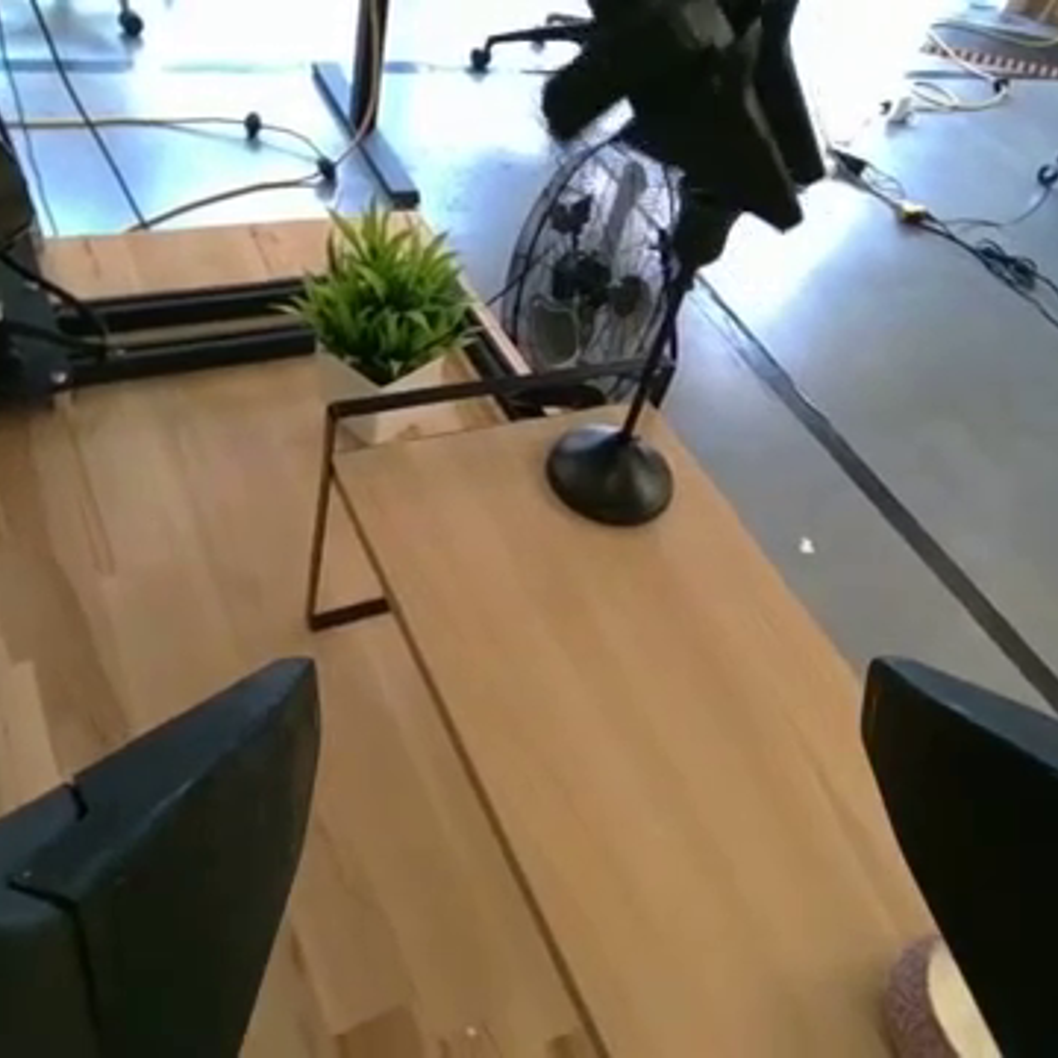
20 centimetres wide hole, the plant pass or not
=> Yes.
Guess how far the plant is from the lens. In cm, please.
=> 61.6
